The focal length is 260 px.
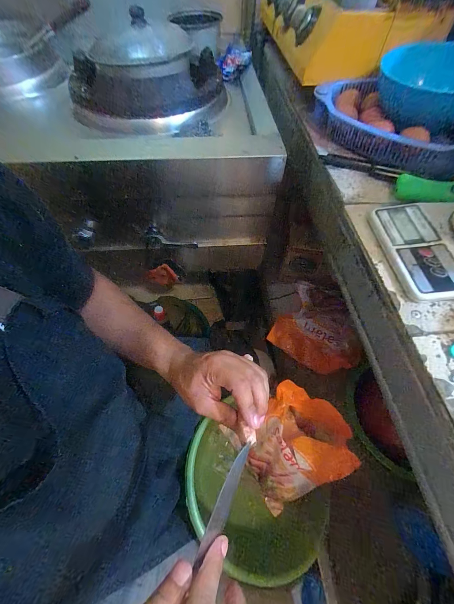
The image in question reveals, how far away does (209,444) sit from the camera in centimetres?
57.2

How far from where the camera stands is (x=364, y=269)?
35.2 cm

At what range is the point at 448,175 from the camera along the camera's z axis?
39.5 centimetres

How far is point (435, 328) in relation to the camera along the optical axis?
0.921 feet

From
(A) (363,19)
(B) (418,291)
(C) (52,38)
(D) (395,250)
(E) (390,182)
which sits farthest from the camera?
(C) (52,38)

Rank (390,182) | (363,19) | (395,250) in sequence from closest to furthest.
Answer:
(395,250)
(390,182)
(363,19)

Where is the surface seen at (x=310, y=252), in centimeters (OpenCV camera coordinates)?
(20.8, -12.4, 66.5)

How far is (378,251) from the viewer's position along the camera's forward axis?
33.7 cm

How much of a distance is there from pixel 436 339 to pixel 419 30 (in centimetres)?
56.3

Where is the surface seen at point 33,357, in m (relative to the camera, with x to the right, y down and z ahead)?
(-0.258, 0.074, 0.337)

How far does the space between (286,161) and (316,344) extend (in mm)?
414

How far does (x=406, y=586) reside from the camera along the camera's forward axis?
42.5 cm

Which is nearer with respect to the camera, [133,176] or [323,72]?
[133,176]

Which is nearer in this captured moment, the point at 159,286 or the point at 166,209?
the point at 166,209

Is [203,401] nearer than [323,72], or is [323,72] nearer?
[203,401]

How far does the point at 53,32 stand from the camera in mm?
615

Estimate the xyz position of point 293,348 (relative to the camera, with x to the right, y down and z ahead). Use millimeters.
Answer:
(165, 118, 653)

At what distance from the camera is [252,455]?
0.54 metres

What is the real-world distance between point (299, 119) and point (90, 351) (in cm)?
56.9

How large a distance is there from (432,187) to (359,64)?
40.9 centimetres

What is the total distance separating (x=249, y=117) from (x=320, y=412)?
0.66 m

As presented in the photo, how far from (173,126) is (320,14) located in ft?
1.04

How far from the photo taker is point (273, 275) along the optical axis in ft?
2.47
